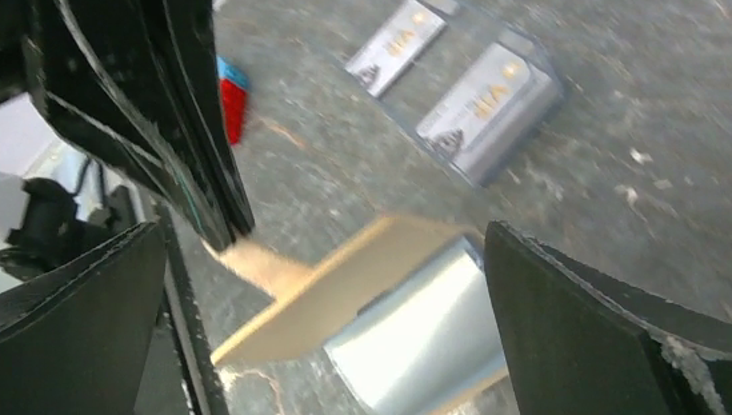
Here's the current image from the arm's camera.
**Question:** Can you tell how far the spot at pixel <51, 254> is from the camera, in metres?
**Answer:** Somewhere near 0.506 metres.

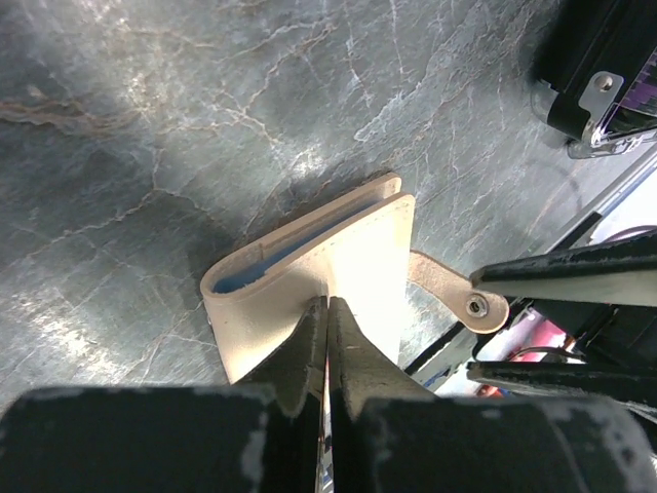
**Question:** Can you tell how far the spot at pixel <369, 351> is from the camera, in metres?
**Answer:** Somewhere near 0.095 metres.

